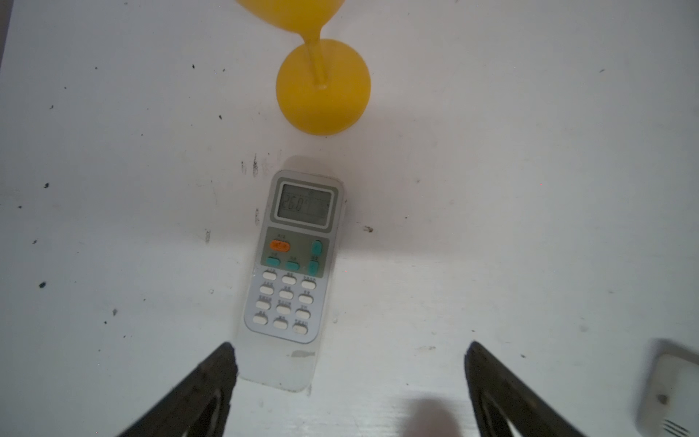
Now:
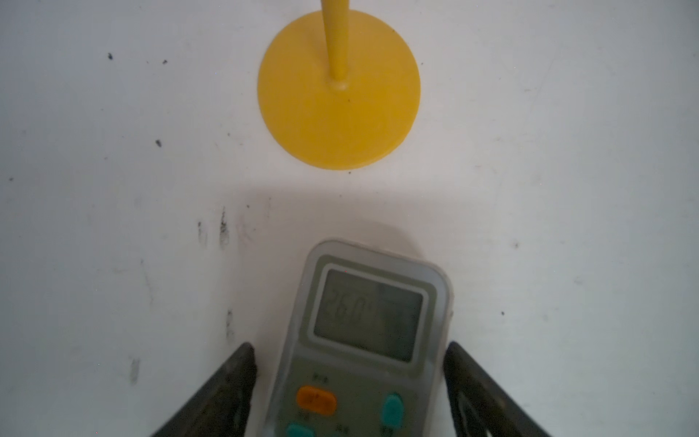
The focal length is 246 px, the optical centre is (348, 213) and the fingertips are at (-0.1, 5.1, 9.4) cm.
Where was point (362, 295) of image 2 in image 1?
[301, 196]
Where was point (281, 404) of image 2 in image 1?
[262, 248]
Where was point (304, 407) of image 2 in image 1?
[273, 249]
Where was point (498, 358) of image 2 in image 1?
[400, 240]
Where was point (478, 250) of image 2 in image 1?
[395, 183]
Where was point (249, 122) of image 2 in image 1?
[270, 106]
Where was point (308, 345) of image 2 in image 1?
[275, 221]
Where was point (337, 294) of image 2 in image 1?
[289, 197]
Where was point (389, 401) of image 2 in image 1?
[315, 243]
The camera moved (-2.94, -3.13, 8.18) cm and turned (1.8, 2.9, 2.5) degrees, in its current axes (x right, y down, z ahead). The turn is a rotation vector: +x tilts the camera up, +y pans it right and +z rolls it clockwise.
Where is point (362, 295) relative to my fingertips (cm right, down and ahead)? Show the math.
Same point in image 1: (301, 196)
Lens distortion: small
With the camera's turn undone = (301, 196) rotated by (-1.8, -2.9, -2.5) degrees = (288, 206)
Parallax in y = 206 - 295 = -89 px
Pixels from centre = 206 - 213 = -7 px
Depth = (focal length * move down - pixels from centre * move ahead) / parallax = (246 * (-3.13) - (-7) * 8.18) / (-89) = (-769.98 - (-57.26)) / (-89) = -712.72 / (-89) = 8.0 cm
Right of the camera ~ 0.5 cm
Down from the camera ~ 2.5 cm
Offset = (right, down, depth) - fingertips = (0.5, 2.5, 8.0) - (-0.1, 5.1, 9.4) = (0.6, -2.6, -1.4) cm
Would the fingertips close on that exact spot? no
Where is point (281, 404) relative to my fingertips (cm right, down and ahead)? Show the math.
Same point in image 1: (262, 248)
Lens distortion: small
With the camera's turn undone = (262, 248) rotated by (-1.8, -2.9, -2.5) degrees = (249, 261)
Parallax in y = 261 - 404 = -143 px
Pixels from centre = 261 - 213 = 48 px
Depth = (focal length * move down - pixels from centre * move ahead) / parallax = (246 * (-3.13) - 48 * 8.18) / (-143) = (-769.98 - 392.64) / (-143) = -1162.62 / (-143) = 8.1 cm
Right of the camera ~ -2.2 cm
Down from the camera ~ 5.9 cm
Offset = (right, down, depth) - fingertips = (-2.2, 5.9, 8.1) - (-0.1, 5.1, 9.4) = (-2.1, 0.8, -1.3) cm
Would the fingertips close on that exact spot? maybe
